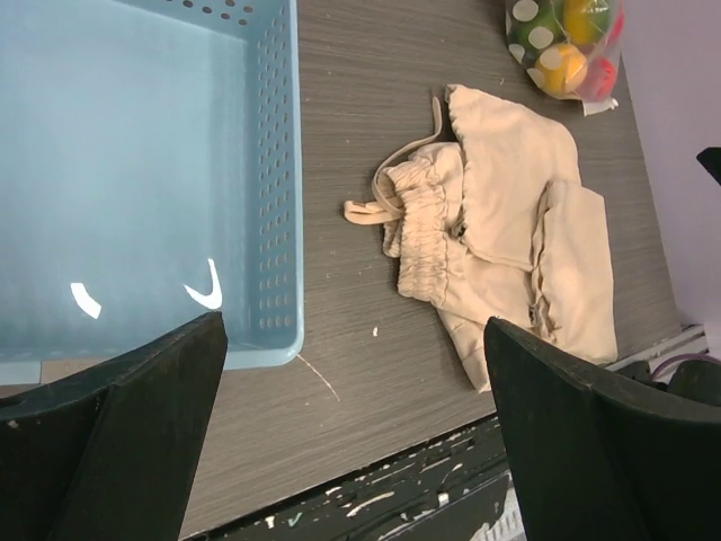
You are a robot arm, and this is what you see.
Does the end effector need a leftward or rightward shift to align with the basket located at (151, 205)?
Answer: Left.
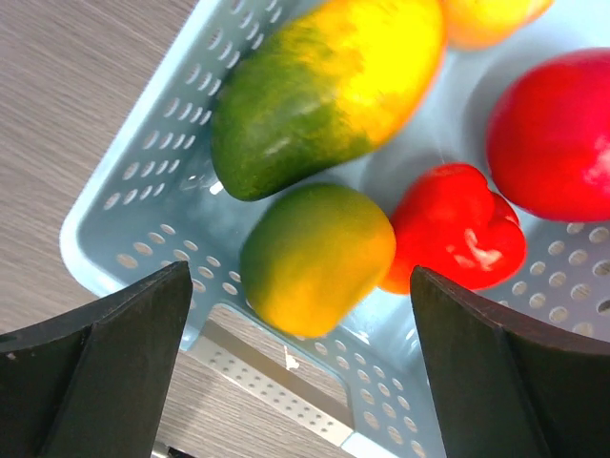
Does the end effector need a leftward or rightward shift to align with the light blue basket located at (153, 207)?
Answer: Left.
